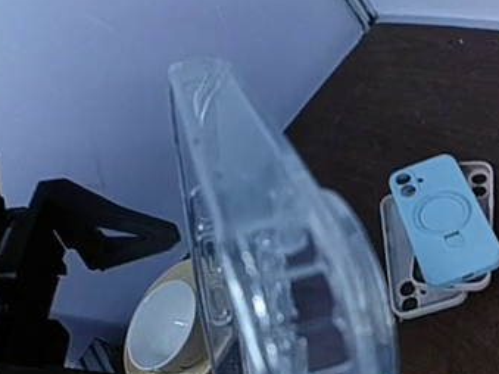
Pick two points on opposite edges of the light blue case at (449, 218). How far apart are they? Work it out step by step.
Actual size ≈ 7.2 cm
Endpoints: (409, 234), (479, 207)
Size in the image = √((479 − 409)² + (234 − 207)²) = 75 px
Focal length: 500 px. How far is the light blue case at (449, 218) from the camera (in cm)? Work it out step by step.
Distance from the camera = focal length × actual size / size in the image = 500 × 7.2 / 75 = 48.0 cm
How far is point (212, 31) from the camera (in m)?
0.704
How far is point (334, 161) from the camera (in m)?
0.657
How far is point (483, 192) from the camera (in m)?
0.498
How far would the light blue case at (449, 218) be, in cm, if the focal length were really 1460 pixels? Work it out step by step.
Distance from the camera = focal length × actual size / size in the image = 1460 × 7.2 / 75 = 140.2 cm
